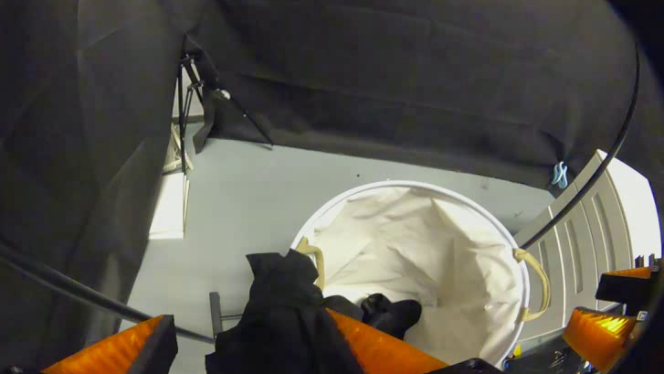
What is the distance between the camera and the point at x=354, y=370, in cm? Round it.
9 cm

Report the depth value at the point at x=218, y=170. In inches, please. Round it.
35 in

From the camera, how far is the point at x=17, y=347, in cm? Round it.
23 cm

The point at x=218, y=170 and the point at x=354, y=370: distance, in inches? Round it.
35 in

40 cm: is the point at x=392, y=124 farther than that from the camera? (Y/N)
Y

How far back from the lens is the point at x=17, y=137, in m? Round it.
0.28 m

